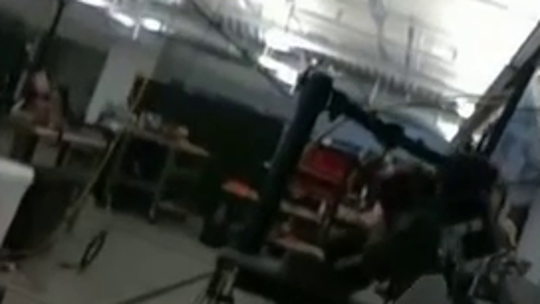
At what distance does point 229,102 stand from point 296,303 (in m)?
4.357

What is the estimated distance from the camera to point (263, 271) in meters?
1.240

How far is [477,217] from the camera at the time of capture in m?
0.580

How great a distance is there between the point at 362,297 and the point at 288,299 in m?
0.137

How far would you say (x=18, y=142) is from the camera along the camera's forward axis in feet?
15.793

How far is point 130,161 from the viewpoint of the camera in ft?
18.188

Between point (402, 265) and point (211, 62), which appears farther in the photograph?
point (211, 62)

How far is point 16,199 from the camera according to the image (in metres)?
3.987

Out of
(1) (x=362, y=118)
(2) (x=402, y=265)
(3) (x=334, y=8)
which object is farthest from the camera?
(3) (x=334, y=8)

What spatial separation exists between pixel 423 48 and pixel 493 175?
4662 millimetres

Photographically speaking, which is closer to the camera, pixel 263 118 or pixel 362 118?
pixel 362 118

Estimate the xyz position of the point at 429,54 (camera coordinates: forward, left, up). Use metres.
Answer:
(5.141, -1.297, 0.795)

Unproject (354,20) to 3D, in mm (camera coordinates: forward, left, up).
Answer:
(5370, -710, 1082)

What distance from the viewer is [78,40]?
5.583 m

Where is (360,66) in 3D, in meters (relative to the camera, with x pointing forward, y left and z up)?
(5.376, -0.762, 0.709)

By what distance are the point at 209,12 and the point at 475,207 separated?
5125mm

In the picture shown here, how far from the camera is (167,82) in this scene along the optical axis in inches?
218.99

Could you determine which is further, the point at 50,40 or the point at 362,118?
the point at 50,40

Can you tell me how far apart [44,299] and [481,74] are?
3.432m

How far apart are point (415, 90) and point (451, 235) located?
4.812 meters

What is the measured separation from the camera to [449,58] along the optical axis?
498.7 centimetres

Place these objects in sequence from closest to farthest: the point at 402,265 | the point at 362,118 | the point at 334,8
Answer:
the point at 402,265
the point at 362,118
the point at 334,8

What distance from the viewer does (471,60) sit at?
4926 mm
